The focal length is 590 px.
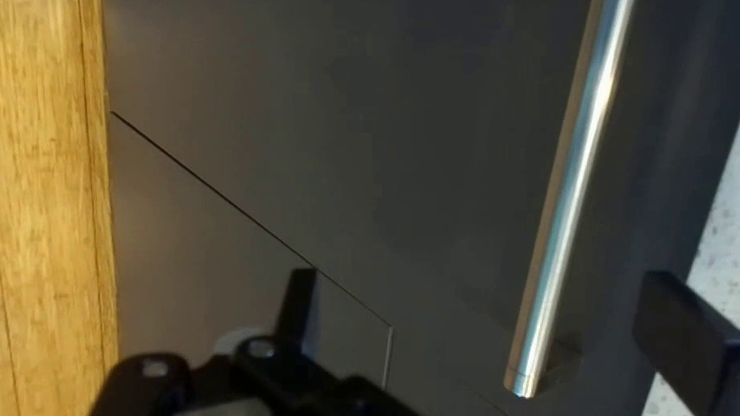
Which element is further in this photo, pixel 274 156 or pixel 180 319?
pixel 180 319

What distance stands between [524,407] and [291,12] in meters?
0.29

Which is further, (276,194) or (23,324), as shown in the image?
(23,324)

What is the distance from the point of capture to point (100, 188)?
3.044ft

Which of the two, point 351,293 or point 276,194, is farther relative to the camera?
point 276,194

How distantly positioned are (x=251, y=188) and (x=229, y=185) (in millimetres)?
44

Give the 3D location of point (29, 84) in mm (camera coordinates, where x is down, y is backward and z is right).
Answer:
(-173, -825, -476)

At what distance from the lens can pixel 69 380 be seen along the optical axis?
100.0cm

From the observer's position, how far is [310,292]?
140 millimetres

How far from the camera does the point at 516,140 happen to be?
0.27 m

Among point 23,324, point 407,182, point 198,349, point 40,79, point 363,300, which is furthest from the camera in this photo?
point 23,324

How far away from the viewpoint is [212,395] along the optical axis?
11.0 cm

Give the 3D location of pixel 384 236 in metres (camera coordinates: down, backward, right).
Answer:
(0.017, -0.354, 0.009)

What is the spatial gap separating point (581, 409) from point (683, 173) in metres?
0.11

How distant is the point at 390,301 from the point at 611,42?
20.9 centimetres

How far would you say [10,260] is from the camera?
88.2cm

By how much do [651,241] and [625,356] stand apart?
0.162ft

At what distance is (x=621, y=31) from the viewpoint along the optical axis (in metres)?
0.19

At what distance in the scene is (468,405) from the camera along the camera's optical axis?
1.033 feet

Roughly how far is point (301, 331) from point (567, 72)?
0.17 meters

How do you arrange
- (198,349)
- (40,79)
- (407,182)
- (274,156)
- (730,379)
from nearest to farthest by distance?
(730,379) < (407,182) < (274,156) < (198,349) < (40,79)

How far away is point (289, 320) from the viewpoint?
0.417ft

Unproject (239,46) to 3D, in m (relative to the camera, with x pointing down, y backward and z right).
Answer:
(-0.130, -0.476, -0.105)
